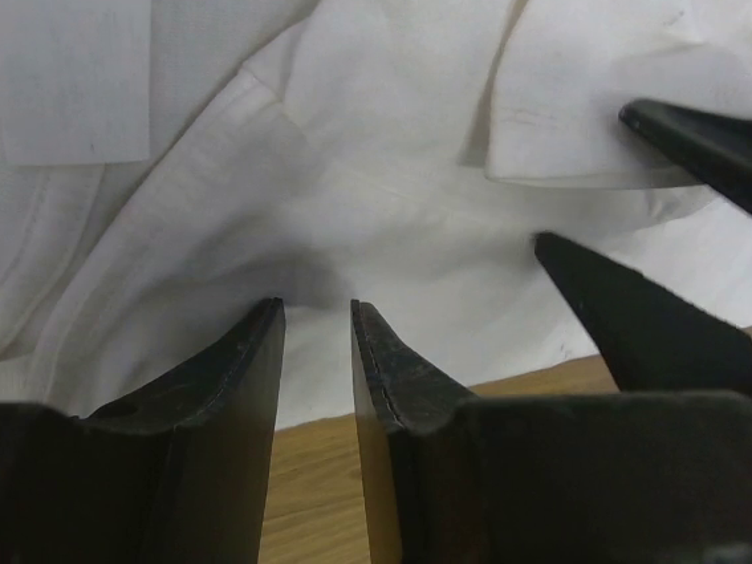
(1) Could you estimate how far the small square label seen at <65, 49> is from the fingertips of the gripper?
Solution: 8.9 cm
